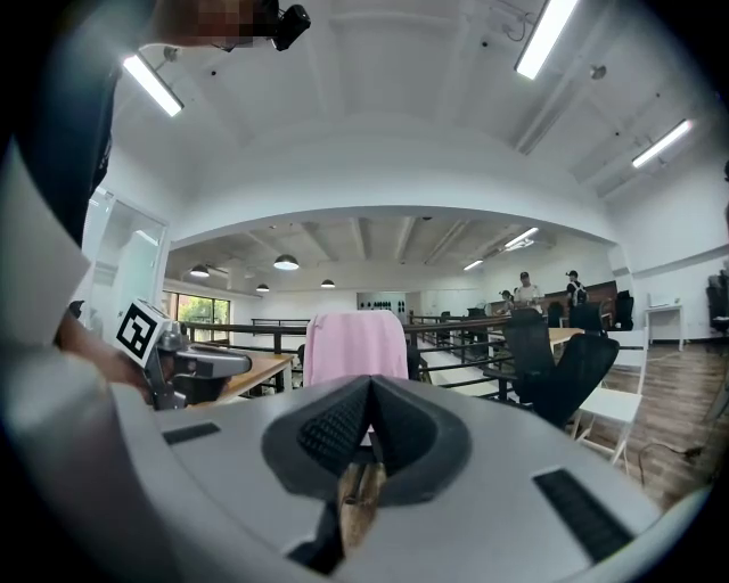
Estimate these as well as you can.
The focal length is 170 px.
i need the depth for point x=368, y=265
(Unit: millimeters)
6879 mm
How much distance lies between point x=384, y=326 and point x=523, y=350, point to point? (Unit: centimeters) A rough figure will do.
154 cm
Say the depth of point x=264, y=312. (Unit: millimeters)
6561 mm
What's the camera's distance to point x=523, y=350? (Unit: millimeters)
1219 mm
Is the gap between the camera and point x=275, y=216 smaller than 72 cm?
no
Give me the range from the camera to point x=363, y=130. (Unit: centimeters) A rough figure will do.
196 cm
